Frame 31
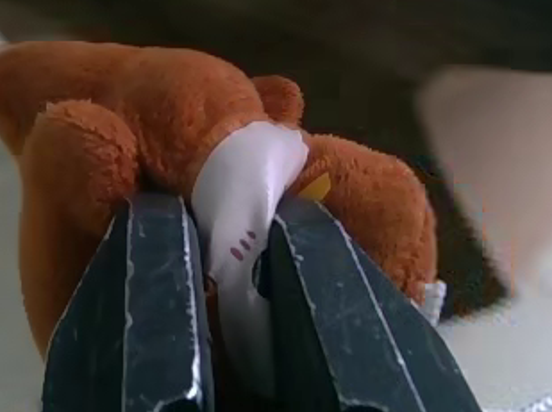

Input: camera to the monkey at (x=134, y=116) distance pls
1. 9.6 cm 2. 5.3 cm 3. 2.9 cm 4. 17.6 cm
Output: 1
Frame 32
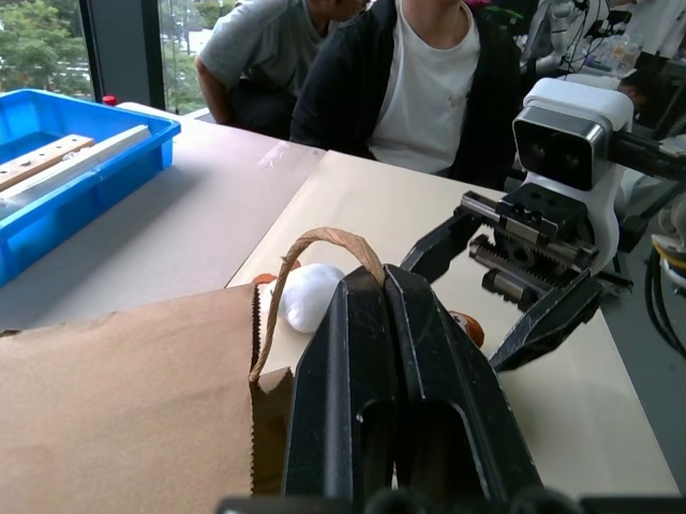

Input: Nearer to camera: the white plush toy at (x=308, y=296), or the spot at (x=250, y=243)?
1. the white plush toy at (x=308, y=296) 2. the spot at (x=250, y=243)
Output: 1
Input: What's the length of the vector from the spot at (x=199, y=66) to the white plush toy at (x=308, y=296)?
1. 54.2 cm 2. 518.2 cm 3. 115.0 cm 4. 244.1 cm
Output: 3
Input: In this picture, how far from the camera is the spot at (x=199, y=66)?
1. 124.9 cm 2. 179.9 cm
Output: 1
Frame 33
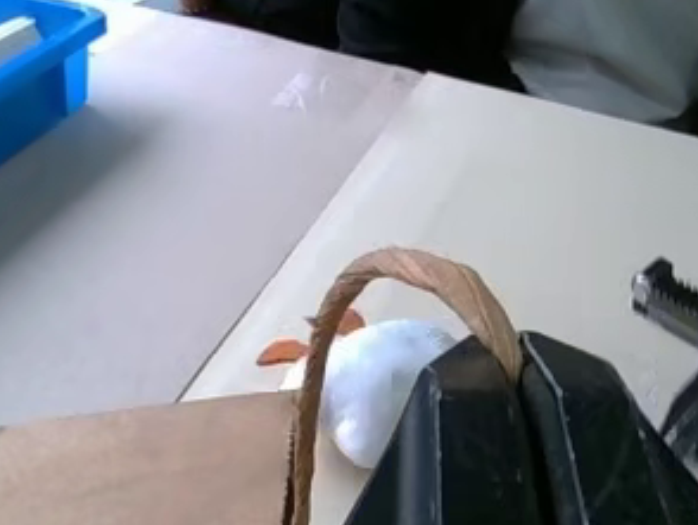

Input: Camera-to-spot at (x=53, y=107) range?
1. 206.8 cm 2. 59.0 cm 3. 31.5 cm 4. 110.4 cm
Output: 2
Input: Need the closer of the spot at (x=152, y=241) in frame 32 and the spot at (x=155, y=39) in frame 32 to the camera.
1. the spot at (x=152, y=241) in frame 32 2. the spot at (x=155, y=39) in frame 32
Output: 1
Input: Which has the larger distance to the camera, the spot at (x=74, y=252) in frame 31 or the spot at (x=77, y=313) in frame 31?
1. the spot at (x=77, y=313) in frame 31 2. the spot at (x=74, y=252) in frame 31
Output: 2
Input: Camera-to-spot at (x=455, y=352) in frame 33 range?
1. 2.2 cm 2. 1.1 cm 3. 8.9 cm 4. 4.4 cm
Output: 3
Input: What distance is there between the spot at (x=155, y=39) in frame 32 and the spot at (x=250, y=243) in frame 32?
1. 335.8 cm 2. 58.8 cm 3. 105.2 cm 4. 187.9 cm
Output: 3
